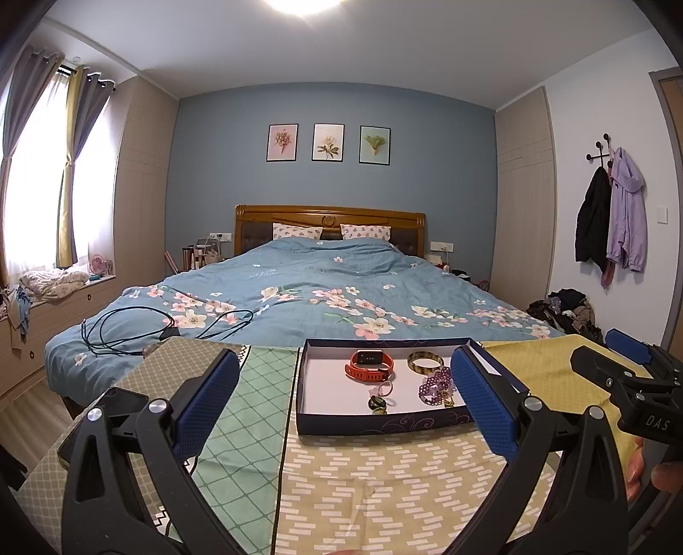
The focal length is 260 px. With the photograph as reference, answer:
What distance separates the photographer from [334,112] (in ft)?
7.379

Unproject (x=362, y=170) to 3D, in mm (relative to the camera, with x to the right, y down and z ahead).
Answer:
(169, -988, 2364)

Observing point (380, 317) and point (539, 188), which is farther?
point (539, 188)

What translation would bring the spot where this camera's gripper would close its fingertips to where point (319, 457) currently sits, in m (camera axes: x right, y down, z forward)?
(-0.024, 0.143, 0.081)

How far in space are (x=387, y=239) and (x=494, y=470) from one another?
2.162m

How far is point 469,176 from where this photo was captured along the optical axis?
2.381 metres

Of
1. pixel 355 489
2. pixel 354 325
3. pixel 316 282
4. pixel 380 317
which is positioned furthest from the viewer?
pixel 316 282

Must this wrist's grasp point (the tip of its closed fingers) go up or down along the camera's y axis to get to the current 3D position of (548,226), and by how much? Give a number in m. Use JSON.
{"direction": "up", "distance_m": 0.435}

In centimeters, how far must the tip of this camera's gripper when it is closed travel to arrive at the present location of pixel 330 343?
30.0

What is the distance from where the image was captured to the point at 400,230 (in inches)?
92.56

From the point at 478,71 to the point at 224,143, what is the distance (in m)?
2.566

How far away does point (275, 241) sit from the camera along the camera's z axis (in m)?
2.109

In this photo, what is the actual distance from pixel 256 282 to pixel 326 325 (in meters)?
0.568

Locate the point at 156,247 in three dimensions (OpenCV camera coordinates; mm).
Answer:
(-2006, -295, 2283)

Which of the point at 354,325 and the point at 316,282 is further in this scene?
the point at 316,282

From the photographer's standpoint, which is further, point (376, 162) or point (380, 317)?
point (376, 162)

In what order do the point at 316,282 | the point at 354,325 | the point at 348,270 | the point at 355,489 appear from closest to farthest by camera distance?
the point at 355,489, the point at 354,325, the point at 316,282, the point at 348,270

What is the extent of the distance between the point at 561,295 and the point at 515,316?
938mm

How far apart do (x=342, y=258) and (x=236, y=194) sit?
1.331 meters

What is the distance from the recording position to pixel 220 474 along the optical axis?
0.545 feet

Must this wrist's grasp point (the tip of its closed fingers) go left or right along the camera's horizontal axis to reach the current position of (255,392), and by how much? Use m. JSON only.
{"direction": "left", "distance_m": 0.116}

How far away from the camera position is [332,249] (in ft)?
6.893

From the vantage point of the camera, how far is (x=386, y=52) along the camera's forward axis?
159.6cm

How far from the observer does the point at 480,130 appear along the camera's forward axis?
7.496 ft

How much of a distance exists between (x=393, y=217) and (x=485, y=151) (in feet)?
4.422

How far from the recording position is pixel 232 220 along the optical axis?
2.418 metres

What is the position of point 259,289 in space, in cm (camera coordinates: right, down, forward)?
(-34.5, 5.7, 102.9)
